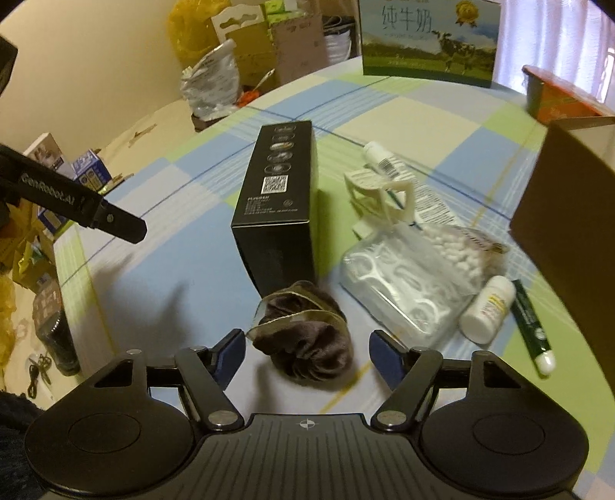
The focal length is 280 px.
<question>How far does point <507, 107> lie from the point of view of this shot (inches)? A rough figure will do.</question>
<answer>14 inches</answer>
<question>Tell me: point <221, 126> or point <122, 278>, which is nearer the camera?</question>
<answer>Point <122, 278></answer>
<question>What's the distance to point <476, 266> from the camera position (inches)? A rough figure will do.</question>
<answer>6 inches</answer>
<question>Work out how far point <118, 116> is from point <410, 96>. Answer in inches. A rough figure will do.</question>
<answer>62 inches</answer>
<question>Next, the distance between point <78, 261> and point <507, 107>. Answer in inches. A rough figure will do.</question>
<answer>28 inches</answer>
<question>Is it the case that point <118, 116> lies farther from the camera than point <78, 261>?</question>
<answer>Yes</answer>
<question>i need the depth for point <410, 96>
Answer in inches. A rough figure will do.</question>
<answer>15 inches</answer>
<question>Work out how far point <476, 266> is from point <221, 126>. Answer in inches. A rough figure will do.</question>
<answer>16 inches</answer>
